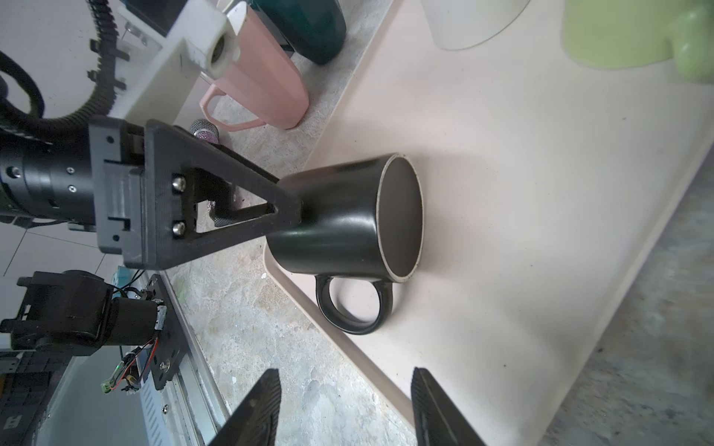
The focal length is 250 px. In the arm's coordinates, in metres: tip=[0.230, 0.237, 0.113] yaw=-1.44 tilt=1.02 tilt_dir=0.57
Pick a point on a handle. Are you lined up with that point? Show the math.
Handle: pixel (350, 326)
Where the gripper would land, going straight down: (423, 371)
Gap right in the picture ≈ -0.049 m
Gap up in the picture ≈ 0.031 m
Picture right, in the arm's axes = (cos(yaw), sin(yaw)) = (cos(-1.44), sin(-1.44)) = (0.130, -0.991)
Picture up, in the arm's axes = (-sin(yaw), cos(yaw)) = (0.991, 0.130)
Move = gap right · picture right + gap up · picture up = -0.049 · (0.130, -0.991) + 0.031 · (0.991, 0.130) = (0.024, 0.053) m
New position = tip + move = (0.230, 0.237) + (0.024, 0.053) = (0.254, 0.290) m
Distance to move = √(0.024² + 0.053²) = 0.058 m
Lined up (within 0.02 m)? 0.058 ≥ 0.02, so no
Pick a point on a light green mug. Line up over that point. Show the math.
Light green mug: pixel (616, 33)
Where the gripper would land, going straight down: (423, 371)
Gap right in the picture ≈ 0.142 m
Gap up in the picture ≈ 0.168 m
Picture right, in the arm's axes = (cos(yaw), sin(yaw)) = (cos(-1.44), sin(-1.44)) = (0.130, -0.991)
Picture up, in the arm's axes = (-sin(yaw), cos(yaw)) = (0.991, 0.130)
Move = gap right · picture right + gap up · picture up = 0.142 · (0.130, -0.991) + 0.168 · (0.991, 0.130) = (0.185, -0.119) m
New position = tip + move = (0.230, 0.237) + (0.185, -0.119) = (0.415, 0.118) m
Distance to move = √(0.185² + (-0.119)²) = 0.220 m
Already lined up (within 0.02 m)? 0.220 ≥ 0.02, so no
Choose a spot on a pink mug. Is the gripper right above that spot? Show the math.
Pink mug: pixel (261, 81)
Where the gripper would land, going straight down: (423, 371)
Gap right in the picture ≈ -0.122 m
Gap up in the picture ≈ 0.277 m
Picture right, in the arm's axes = (cos(yaw), sin(yaw)) = (cos(-1.44), sin(-1.44)) = (0.130, -0.991)
Picture up, in the arm's axes = (-sin(yaw), cos(yaw)) = (0.991, 0.130)
Move = gap right · picture right + gap up · picture up = -0.122 · (0.130, -0.991) + 0.277 · (0.991, 0.130) = (0.259, 0.157) m
New position = tip + move = (0.230, 0.237) + (0.259, 0.157) = (0.489, 0.394) m
Distance to move = √(0.259² + 0.157²) = 0.303 m
Lined up (within 0.02 m)? 0.303 ≥ 0.02, so no
